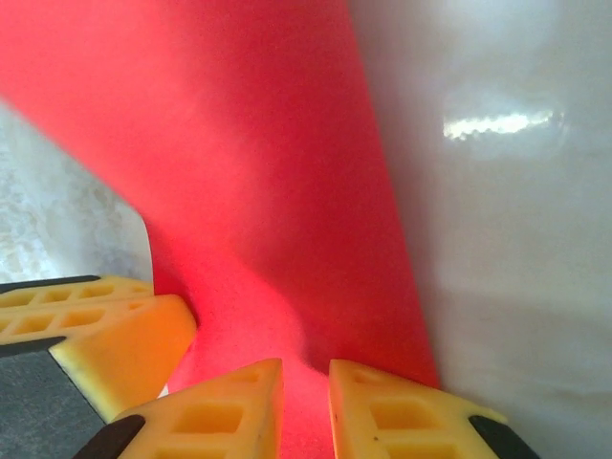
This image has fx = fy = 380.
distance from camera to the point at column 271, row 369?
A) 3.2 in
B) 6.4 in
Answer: A) 3.2 in
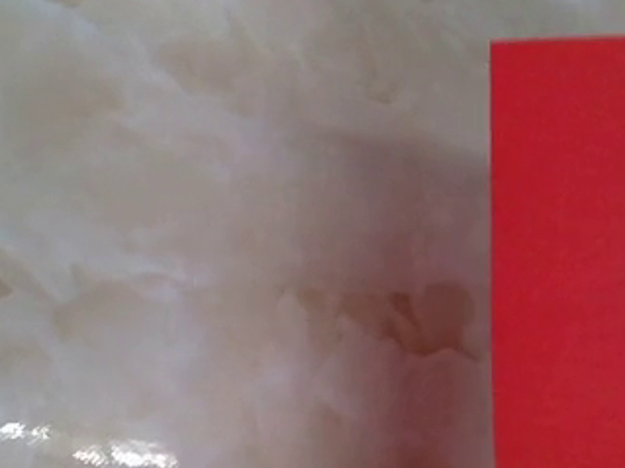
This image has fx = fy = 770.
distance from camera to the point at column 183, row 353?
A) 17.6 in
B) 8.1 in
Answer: B) 8.1 in
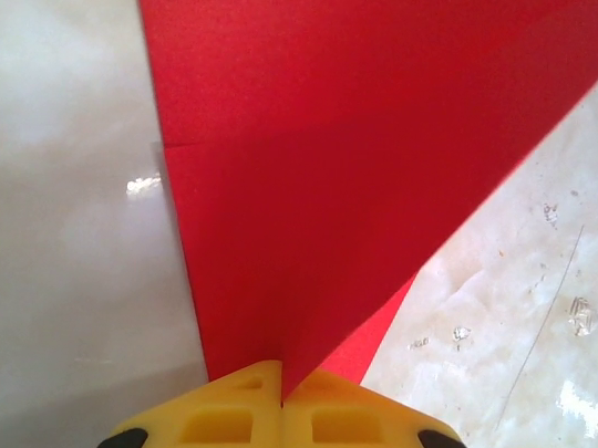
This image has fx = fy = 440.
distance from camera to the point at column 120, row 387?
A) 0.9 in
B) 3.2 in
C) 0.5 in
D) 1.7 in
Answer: B) 3.2 in
